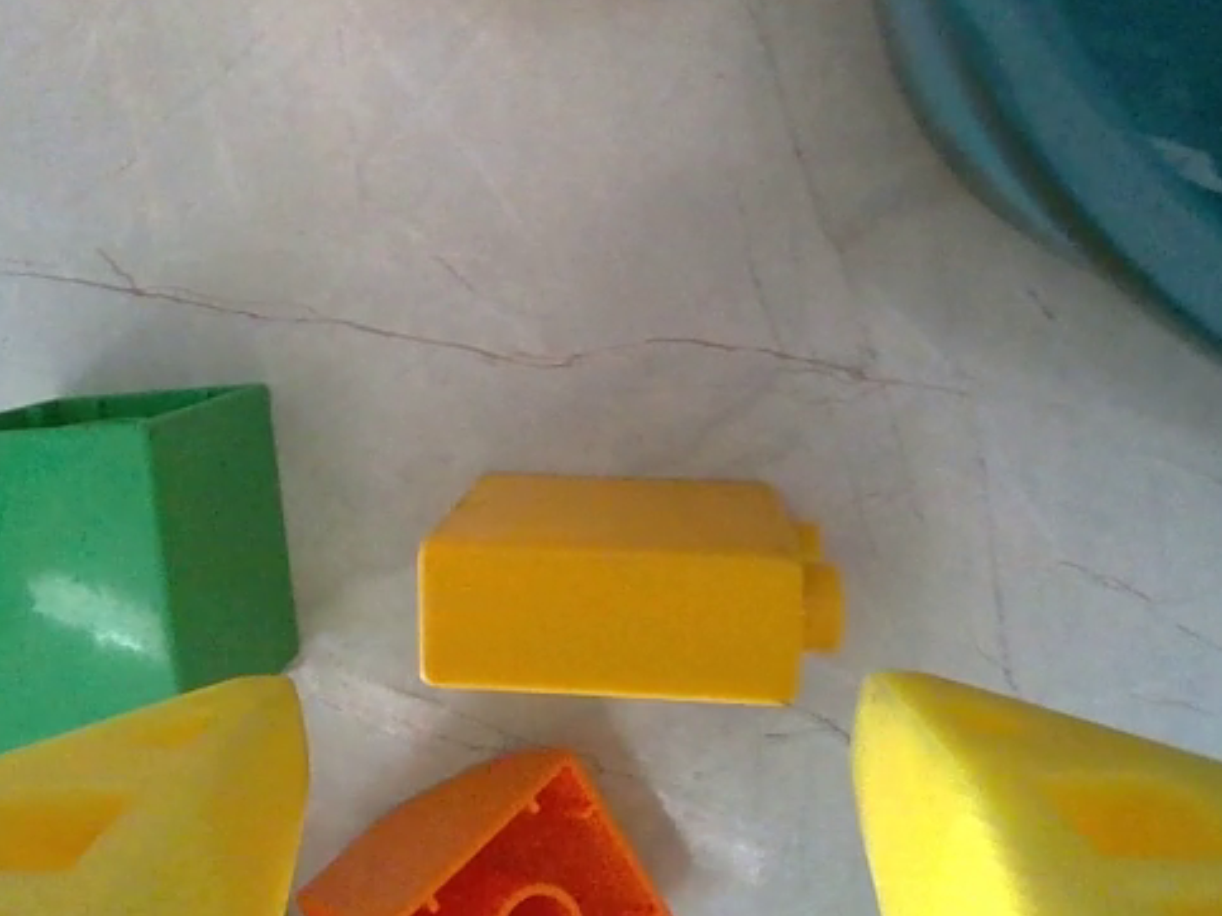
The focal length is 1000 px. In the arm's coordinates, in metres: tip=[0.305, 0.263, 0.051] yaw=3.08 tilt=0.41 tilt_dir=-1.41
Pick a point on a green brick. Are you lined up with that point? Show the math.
Green brick: pixel (97, 563)
Spot straight below the gripper: (581, 701)
Gap right in the picture: about -0.051 m
Gap up in the picture: about 0.013 m
Picture right, in the arm's axes = (cos(yaw), sin(yaw)) = (cos(3.08), sin(3.08)) = (-0.998, 0.062)
Picture up, in the arm's axes = (-sin(yaw), cos(yaw)) = (-0.062, -0.998)
Move = gap right * picture right + gap up * picture up = -0.051 * (-0.998, 0.062) + 0.013 * (-0.062, -0.998) = (0.050, -0.016) m
New position = tip + move = (0.305, 0.263) + (0.050, -0.016) = (0.355, 0.247) m
Length of the move = sqrt(0.050^2 + (-0.016)^2) = 0.052 m
Lined up (within 0.02 m)? 0.052 >= 0.02, so no
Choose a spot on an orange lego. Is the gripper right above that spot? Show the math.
Orange lego: pixel (507, 861)
Spot straight below the gripper: (581, 701)
Gap right in the picture: about -0.010 m
Gap up in the picture: about -0.028 m
Picture right, in the arm's axes = (cos(yaw), sin(yaw)) = (cos(3.08), sin(3.08)) = (-0.998, 0.062)
Picture up, in the arm's axes = (-sin(yaw), cos(yaw)) = (-0.062, -0.998)
Move = gap right * picture right + gap up * picture up = -0.010 * (-0.998, 0.062) + (-0.028) * (-0.062, -0.998) = (0.012, 0.027) m
New position = tip + move = (0.305, 0.263) + (0.012, 0.027) = (0.317, 0.290) m
Length of the move = sqrt(0.012^2 + 0.027^2) = 0.030 m
Lined up (within 0.02 m)? 0.030 >= 0.02, so no
